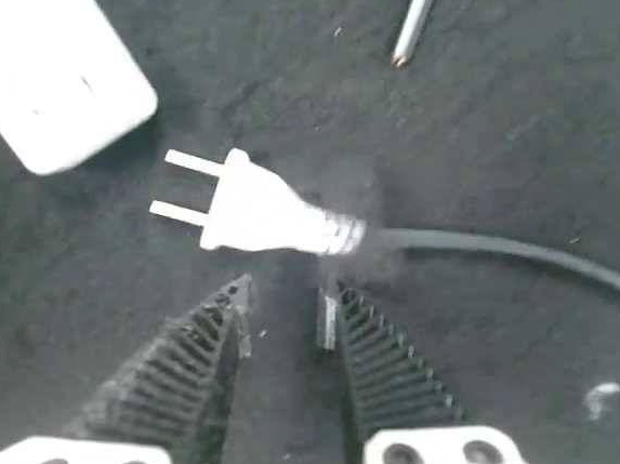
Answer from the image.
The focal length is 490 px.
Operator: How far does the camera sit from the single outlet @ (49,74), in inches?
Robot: 4.0
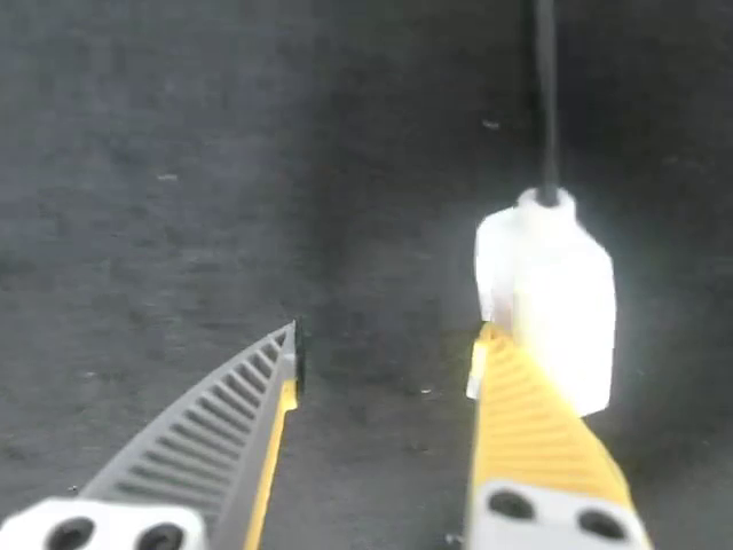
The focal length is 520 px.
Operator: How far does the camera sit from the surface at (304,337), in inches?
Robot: 5.3
